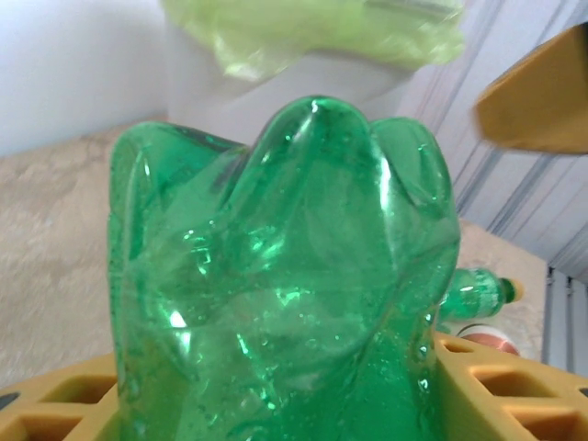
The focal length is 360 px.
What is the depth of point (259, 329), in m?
0.060
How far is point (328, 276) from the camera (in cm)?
6.8
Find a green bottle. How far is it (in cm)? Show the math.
Location: (476, 294)
Edges: (476, 268), (482, 317)
Size in pixels = √((482 - 476)² + (317 - 268)²) = 49 px
Real size ≈ 5.6 cm
Depth = focal length · real size / size in pixels = 360 · 5.6 / 49 = 41.1 cm
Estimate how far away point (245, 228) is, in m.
0.069
